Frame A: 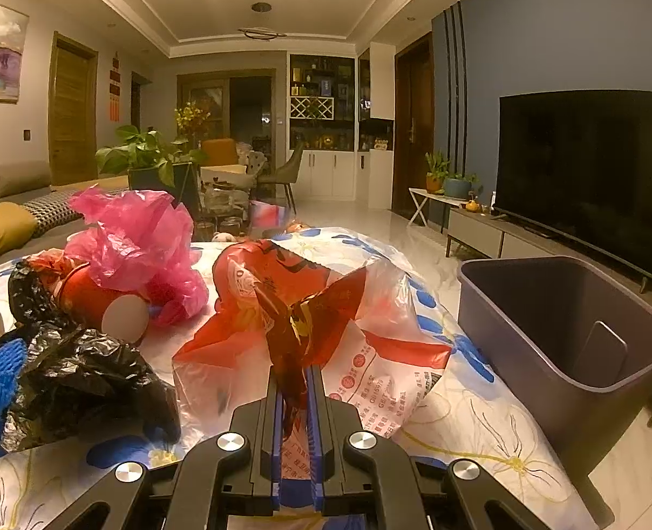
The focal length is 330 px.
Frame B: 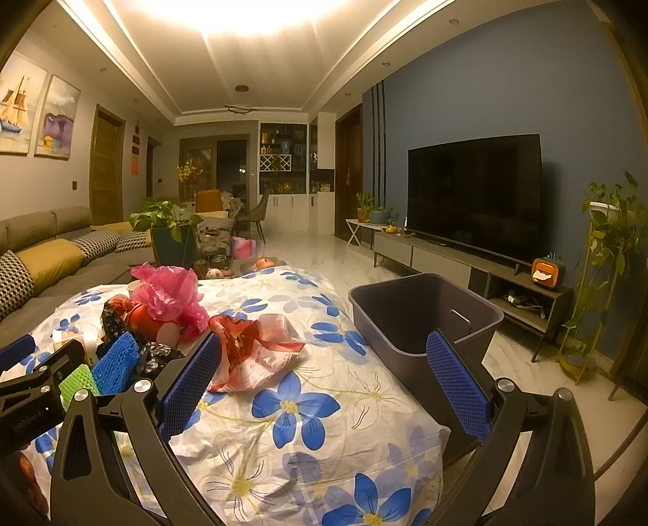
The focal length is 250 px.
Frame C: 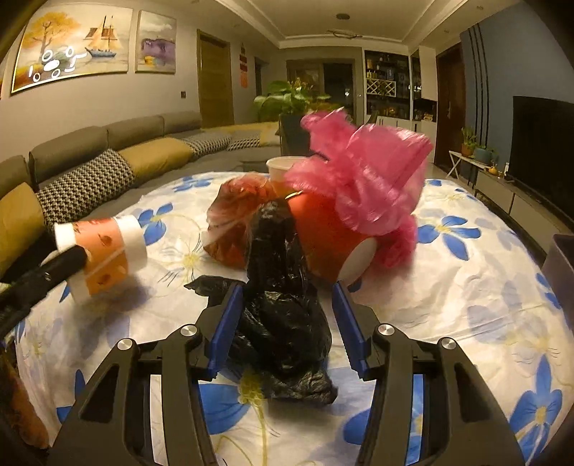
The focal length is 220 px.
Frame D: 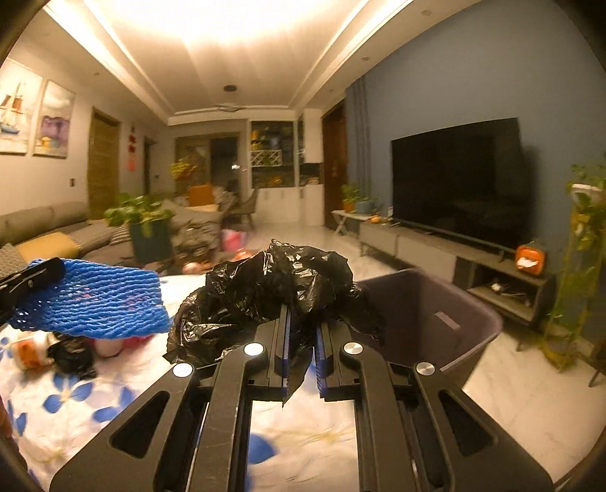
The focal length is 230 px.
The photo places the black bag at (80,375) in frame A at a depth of 13.7 cm.
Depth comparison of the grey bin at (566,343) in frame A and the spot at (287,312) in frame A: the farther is the grey bin at (566,343) in frame A.
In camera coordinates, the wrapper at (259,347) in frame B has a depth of 31.4 cm.
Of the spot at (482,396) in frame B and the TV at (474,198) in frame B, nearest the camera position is the spot at (482,396) in frame B.
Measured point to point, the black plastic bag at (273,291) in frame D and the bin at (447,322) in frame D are 33.8 cm apart.
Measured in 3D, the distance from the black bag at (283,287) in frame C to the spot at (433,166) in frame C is 419.3 cm.
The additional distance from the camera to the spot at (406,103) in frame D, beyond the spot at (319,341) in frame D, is 178.8 cm.
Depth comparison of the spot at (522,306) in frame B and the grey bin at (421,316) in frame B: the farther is the spot at (522,306) in frame B.
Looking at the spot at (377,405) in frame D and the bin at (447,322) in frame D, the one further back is the bin at (447,322) in frame D.
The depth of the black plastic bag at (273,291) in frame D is 11.8 cm.
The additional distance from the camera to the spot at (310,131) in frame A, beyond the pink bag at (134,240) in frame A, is 455.0 cm.
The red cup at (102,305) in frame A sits 22.9 cm from the camera.
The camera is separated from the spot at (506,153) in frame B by 116.4 cm.
